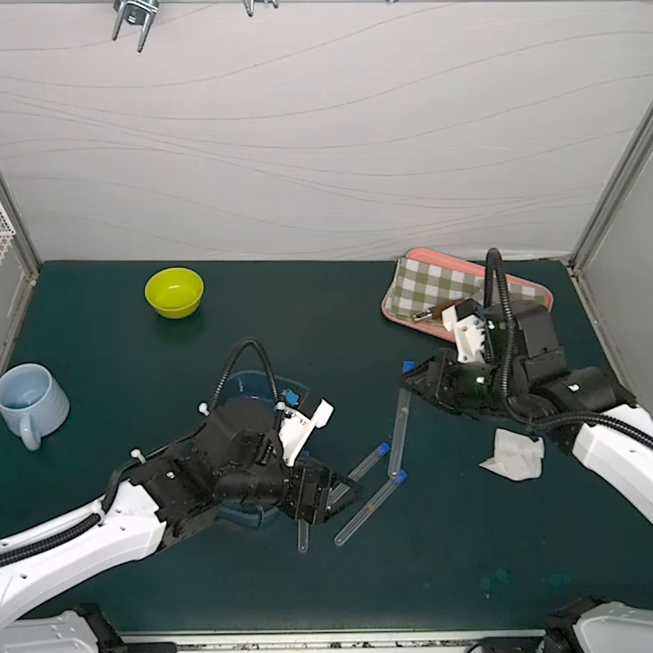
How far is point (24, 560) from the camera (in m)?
0.466
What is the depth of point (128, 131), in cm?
104.0
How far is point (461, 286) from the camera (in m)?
1.193
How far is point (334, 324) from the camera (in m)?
1.151
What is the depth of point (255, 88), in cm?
96.0
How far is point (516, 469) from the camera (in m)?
0.931
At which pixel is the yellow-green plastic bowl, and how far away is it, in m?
(172, 292), 1.146 m
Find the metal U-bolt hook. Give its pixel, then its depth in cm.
(135, 2), 80.8 cm
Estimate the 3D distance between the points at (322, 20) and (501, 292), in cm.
53.4
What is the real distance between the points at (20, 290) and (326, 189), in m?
0.685
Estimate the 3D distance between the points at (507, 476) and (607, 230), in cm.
58.8
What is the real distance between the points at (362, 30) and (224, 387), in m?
0.617
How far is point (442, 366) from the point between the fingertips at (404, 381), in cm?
11.2
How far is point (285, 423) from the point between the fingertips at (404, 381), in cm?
19.8
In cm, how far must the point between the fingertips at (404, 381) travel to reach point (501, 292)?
23.3
